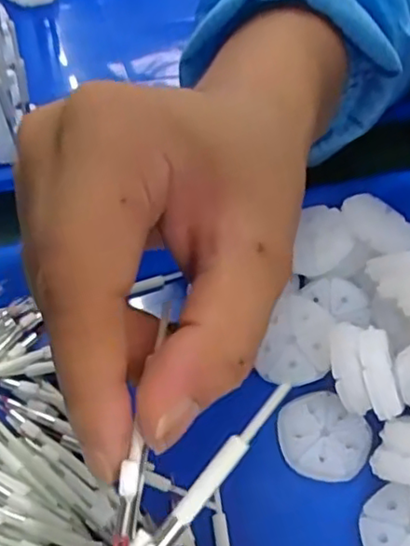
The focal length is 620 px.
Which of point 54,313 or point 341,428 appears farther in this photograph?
point 341,428

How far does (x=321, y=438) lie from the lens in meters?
0.259

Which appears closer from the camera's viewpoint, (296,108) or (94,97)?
(94,97)

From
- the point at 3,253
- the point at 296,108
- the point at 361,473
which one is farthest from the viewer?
the point at 3,253

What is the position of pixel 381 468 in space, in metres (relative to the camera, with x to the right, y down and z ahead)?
(0.068, 0.076, 0.237)

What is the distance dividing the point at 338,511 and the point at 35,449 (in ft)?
0.412

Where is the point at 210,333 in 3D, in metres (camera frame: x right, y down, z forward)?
(0.001, 0.015, 0.153)

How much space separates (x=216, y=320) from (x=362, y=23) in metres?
0.180

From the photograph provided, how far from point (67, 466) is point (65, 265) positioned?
127 millimetres

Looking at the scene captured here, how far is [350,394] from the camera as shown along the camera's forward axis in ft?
0.842

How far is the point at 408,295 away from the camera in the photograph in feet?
0.830

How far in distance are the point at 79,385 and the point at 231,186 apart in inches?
2.65

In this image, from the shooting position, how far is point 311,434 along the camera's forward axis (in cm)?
26.0

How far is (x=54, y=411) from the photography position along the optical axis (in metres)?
0.256

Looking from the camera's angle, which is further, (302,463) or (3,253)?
(3,253)

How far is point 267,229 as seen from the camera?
174mm

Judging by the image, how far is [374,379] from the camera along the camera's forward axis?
0.841 feet

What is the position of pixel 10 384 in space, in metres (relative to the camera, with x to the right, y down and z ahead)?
(-0.081, 0.047, 0.254)

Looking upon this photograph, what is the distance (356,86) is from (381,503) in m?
0.189

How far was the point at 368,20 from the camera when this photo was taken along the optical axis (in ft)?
0.901

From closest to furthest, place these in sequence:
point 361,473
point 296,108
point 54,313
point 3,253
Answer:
point 54,313 < point 296,108 < point 361,473 < point 3,253

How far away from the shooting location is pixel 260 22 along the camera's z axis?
27.1 cm
